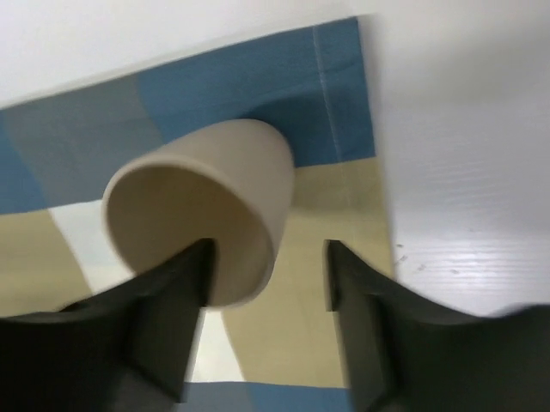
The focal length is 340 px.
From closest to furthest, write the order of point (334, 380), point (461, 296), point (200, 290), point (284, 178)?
point (200, 290)
point (284, 178)
point (461, 296)
point (334, 380)

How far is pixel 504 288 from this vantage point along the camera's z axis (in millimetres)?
220

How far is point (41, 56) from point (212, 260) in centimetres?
23.0

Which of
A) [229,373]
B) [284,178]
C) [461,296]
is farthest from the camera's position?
[229,373]

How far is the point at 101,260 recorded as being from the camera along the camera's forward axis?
0.31m

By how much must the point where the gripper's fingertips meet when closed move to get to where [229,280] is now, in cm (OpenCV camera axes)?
(-1.9, 1.7, 1.0)

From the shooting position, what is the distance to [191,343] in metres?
0.13

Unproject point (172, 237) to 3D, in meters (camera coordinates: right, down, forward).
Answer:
(-0.056, 0.017, 0.171)

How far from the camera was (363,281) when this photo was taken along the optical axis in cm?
10.4

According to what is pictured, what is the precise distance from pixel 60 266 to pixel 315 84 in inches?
11.81

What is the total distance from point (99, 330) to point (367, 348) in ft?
0.23

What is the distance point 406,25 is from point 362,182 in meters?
0.09

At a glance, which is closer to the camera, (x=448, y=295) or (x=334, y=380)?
(x=448, y=295)

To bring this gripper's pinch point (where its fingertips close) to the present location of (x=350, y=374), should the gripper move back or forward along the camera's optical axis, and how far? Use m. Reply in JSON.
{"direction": "back", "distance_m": 0.025}

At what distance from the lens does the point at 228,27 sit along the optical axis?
210mm

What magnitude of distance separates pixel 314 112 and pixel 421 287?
0.465 feet

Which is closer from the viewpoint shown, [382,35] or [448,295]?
[382,35]

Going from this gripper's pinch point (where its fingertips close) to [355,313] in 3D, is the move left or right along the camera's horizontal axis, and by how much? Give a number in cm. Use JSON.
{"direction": "right", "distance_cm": 3.0}

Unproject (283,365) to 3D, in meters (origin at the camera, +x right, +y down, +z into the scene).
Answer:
(0.000, 0.142, 0.294)

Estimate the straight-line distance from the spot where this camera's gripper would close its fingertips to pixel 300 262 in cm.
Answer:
10.9

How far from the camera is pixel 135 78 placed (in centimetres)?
23.9

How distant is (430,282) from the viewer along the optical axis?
0.23m

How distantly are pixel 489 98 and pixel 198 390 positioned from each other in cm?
35.2

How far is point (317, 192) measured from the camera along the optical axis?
0.23 meters

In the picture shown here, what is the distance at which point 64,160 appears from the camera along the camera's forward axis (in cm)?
28.2

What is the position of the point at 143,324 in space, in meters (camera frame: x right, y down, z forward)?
(-0.036, 0.032, 0.087)

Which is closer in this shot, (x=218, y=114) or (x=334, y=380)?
(x=218, y=114)
